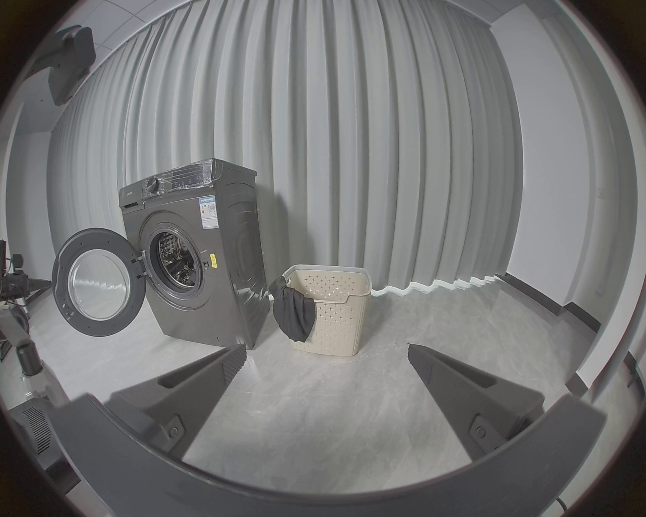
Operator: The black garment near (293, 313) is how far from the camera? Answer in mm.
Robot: 638 millimetres
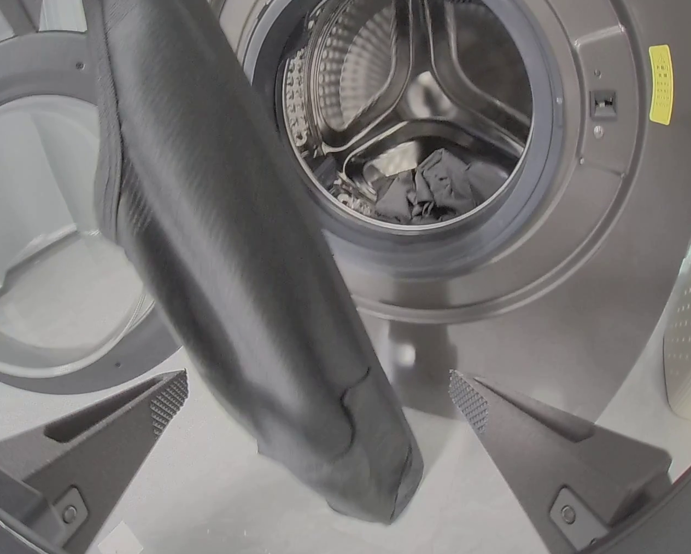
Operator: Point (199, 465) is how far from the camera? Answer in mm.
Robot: 449 millimetres
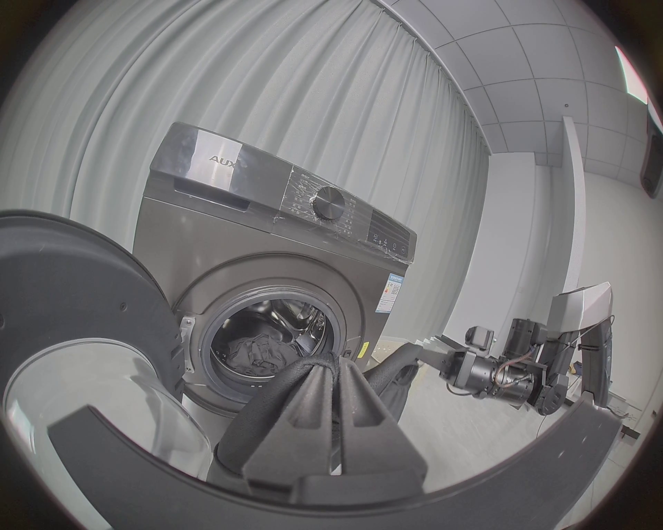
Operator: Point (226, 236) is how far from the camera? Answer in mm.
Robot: 258 millimetres
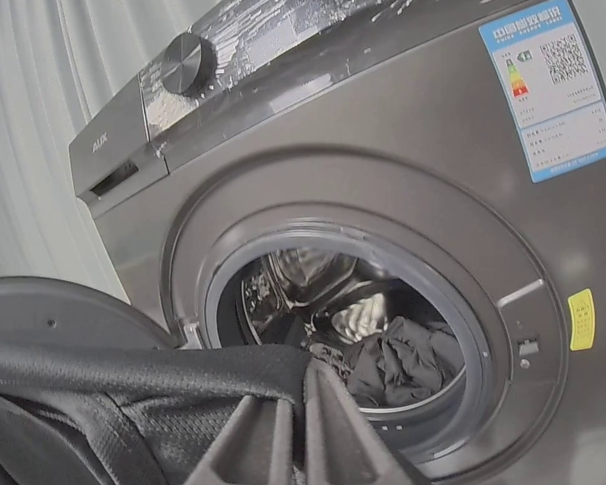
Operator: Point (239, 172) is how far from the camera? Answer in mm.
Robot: 293 millimetres
